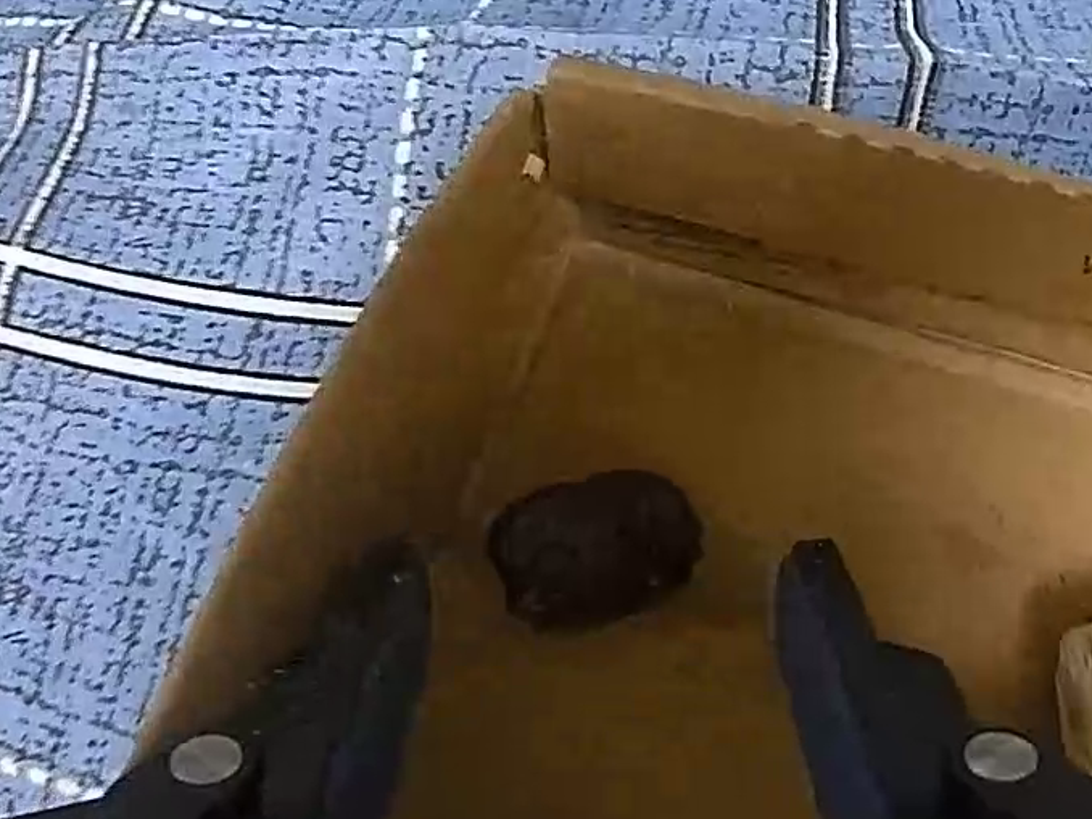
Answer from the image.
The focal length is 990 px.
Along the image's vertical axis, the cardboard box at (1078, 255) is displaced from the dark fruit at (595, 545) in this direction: up.
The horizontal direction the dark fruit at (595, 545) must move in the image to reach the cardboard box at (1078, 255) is right.
